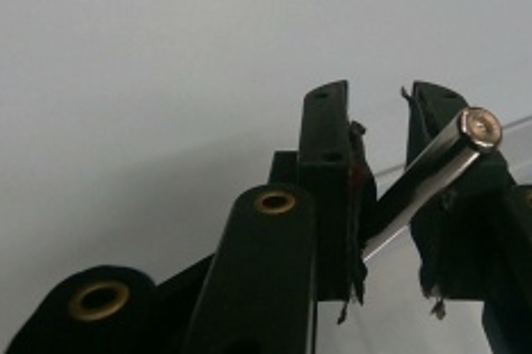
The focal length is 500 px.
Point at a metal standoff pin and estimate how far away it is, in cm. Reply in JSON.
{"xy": [469, 138], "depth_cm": 7.5}
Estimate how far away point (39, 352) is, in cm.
5.0
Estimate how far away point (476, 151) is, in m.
0.076
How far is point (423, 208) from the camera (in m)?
0.084
